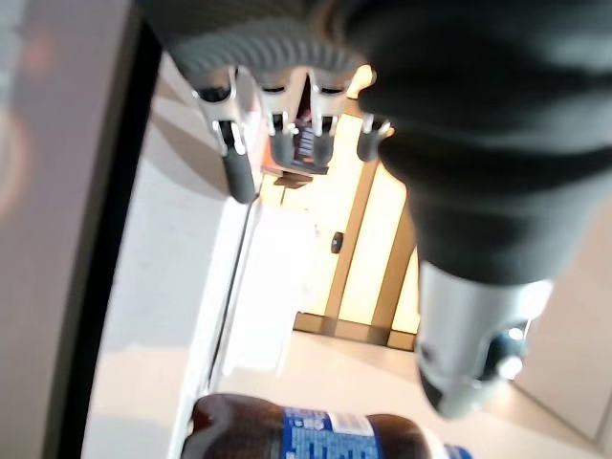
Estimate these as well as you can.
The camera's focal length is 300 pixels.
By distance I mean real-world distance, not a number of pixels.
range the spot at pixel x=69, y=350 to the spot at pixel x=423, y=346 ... 11.5 centimeters
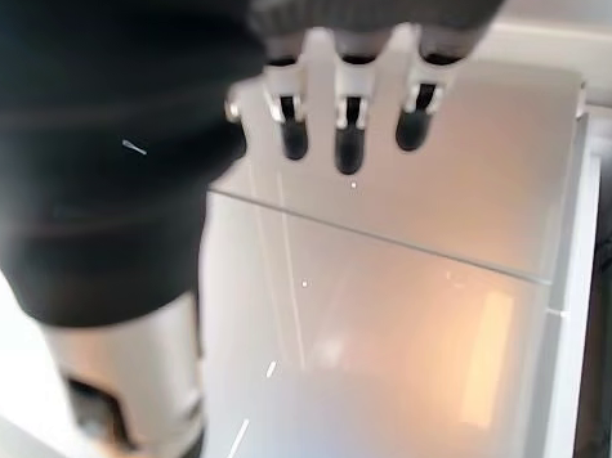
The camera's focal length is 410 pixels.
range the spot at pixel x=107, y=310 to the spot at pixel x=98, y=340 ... 0.6 centimeters
